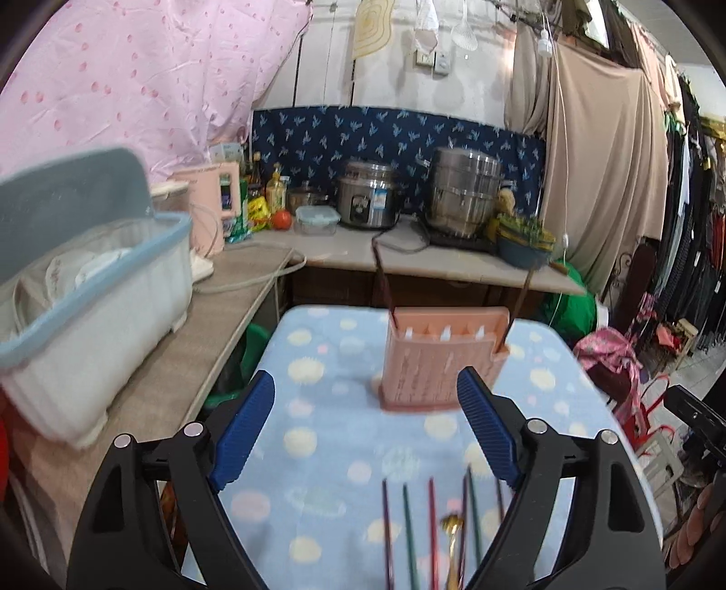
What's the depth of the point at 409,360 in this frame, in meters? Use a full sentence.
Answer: The estimated depth of the point at 409,360 from the camera is 0.347 meters.
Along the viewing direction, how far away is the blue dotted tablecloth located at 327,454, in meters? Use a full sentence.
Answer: Measured from the camera, the blue dotted tablecloth located at 327,454 is 0.322 meters away.
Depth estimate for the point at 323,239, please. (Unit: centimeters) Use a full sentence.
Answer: The distance between the lens and the point at 323,239 is 94.6 centimeters.
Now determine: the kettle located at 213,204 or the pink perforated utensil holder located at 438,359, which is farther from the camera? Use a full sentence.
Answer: Comparing the pink perforated utensil holder located at 438,359 and the kettle located at 213,204, the more distant object is the kettle.
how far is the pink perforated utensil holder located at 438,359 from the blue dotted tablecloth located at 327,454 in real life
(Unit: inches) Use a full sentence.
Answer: The segment joining the blue dotted tablecloth located at 327,454 and the pink perforated utensil holder located at 438,359 has a length of 7.6 inches.
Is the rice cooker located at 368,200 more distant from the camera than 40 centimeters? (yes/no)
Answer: yes
